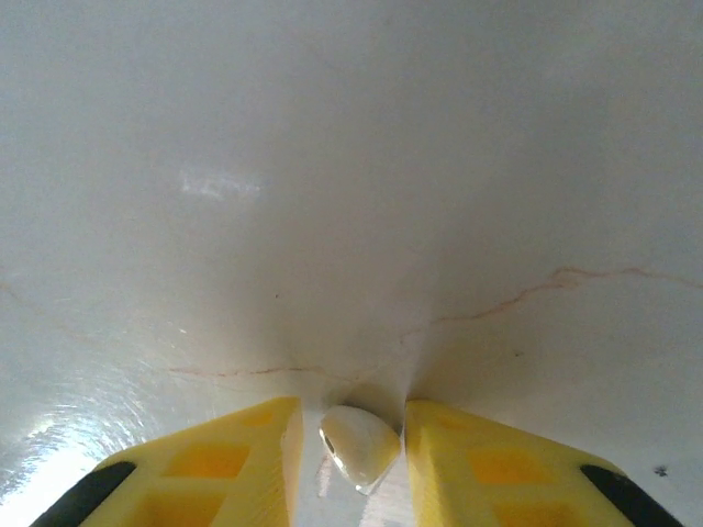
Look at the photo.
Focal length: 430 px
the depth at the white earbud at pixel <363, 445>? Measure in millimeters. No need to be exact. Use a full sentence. The distance from the camera to the white earbud at pixel <363, 445> is 90 millimetres.
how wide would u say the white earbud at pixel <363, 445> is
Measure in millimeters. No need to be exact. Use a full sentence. The real width of the white earbud at pixel <363, 445> is roughly 18 millimetres.
